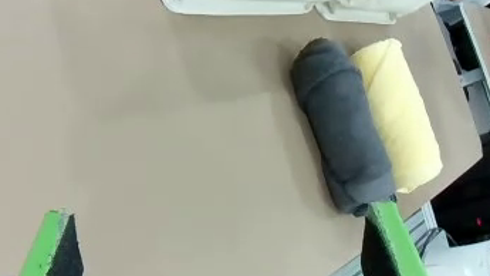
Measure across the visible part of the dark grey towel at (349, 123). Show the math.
Physical size ≈ 7.1 cm
Edge pixels: (314, 136), (372, 116)
Apparent size = √((372 - 314)² + (136 - 116)²) = 61 px
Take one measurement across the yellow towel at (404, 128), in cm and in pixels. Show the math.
Physical size ≈ 21.0 cm
Edge pixels: (375, 43), (423, 183)
Apparent size = √((423 - 375)² + (183 - 43)²) = 148 px
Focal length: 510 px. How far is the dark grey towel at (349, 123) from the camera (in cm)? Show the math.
Depth = focal length × physical size / apparent size = 510 × 7.1 / 61 = 59.4 cm
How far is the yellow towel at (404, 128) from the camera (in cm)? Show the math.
Depth = focal length × physical size / apparent size = 510 × 21.0 / 148 = 72.4 cm
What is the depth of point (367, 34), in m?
0.826
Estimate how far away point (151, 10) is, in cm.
49.4
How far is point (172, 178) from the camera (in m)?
0.435
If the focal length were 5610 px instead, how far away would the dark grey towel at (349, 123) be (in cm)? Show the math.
Depth = focal length × physical size / apparent size = 5610 × 7.1 / 61 = 653.0 cm
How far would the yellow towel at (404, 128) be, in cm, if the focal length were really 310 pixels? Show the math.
Depth = focal length × physical size / apparent size = 310 × 21.0 / 148 = 44.0 cm
